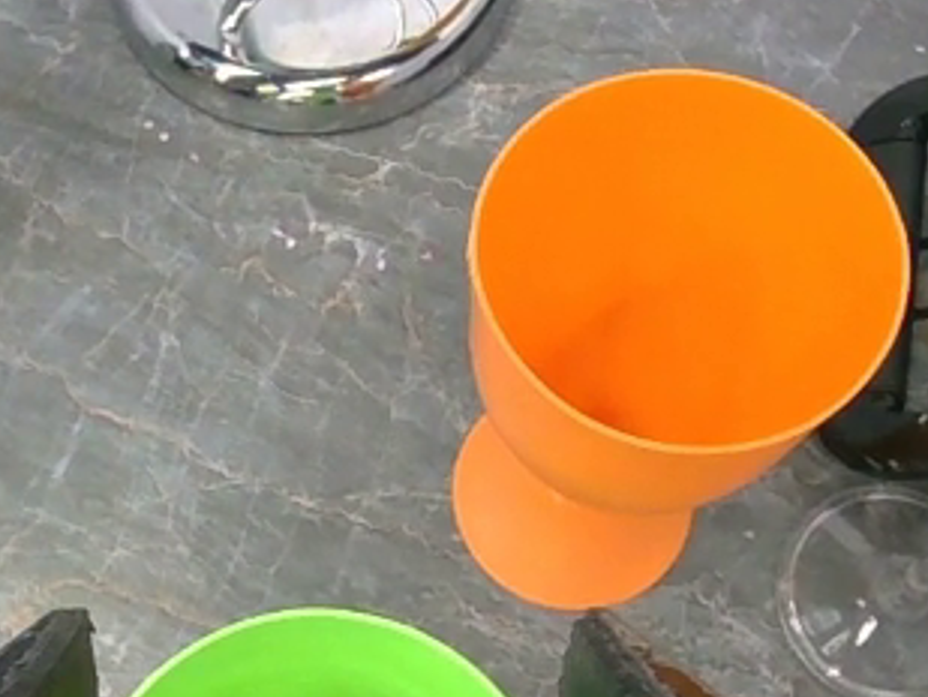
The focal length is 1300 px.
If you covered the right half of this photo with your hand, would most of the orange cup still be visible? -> no
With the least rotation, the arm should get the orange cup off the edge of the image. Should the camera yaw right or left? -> left
